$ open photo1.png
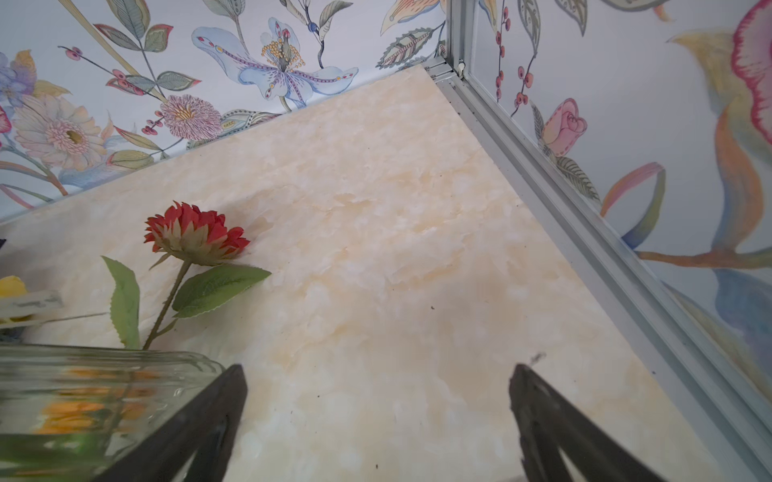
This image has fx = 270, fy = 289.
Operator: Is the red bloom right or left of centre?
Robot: Left.
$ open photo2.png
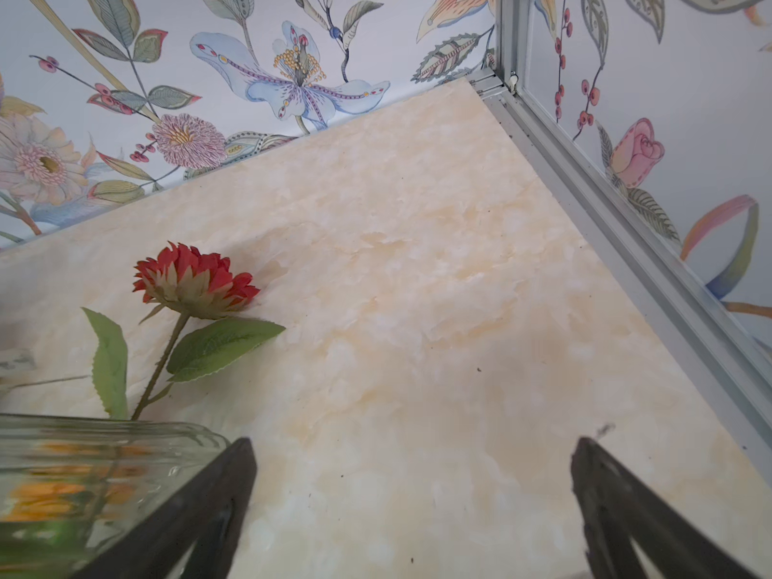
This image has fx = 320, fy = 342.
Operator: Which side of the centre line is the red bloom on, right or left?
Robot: Left.
